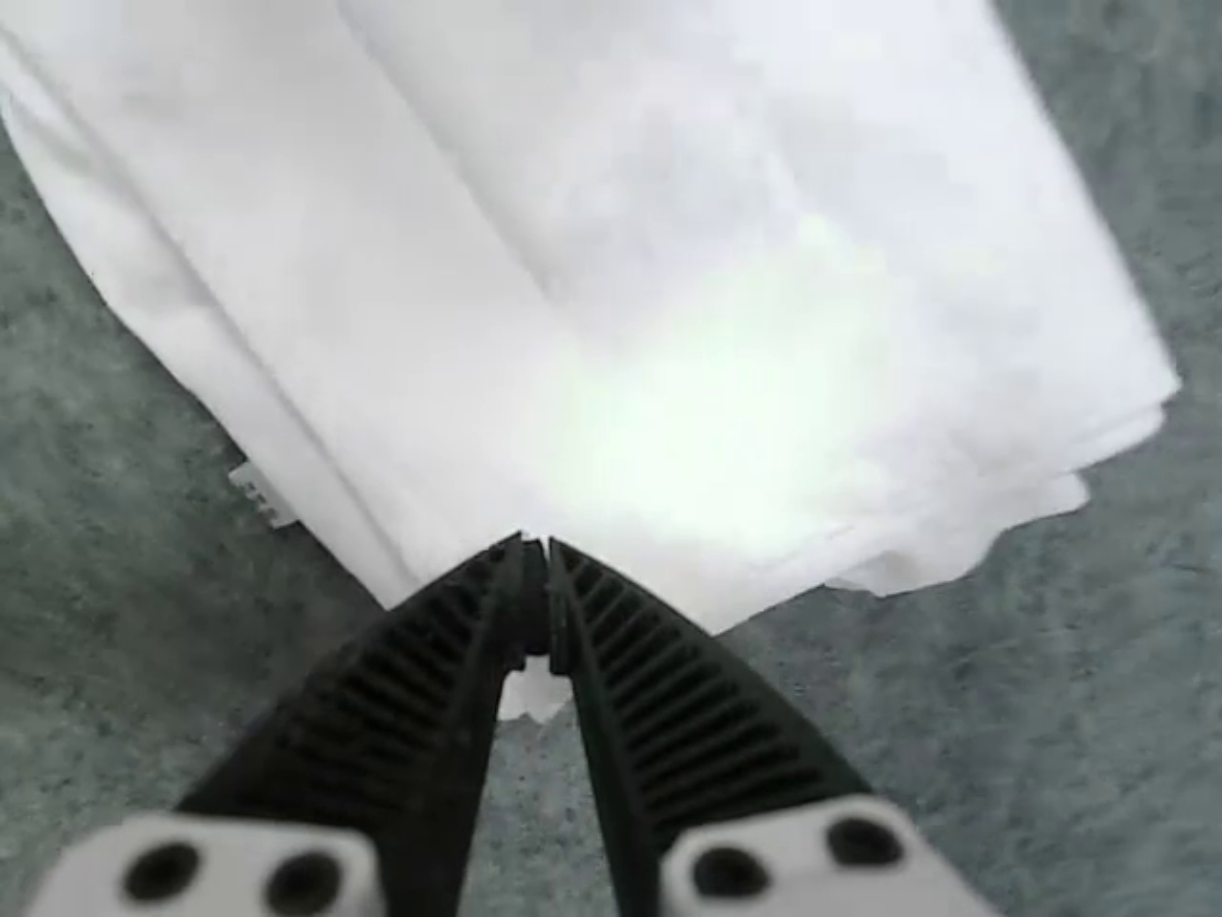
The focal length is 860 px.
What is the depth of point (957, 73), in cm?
15.7
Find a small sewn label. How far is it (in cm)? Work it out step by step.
Pixel: (249, 478)
Opposite edges: (238, 468), (289, 524)
Size in the image = sqrt((289 - 238)^2 + (524 - 468)^2) = 76 px
Actual size ≈ 1.6 cm
Depth = focal length * actual size / size in the image = 860 * 1.6 / 76 = 18.1 cm
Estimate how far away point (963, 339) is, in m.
0.165
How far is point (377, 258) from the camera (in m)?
0.165
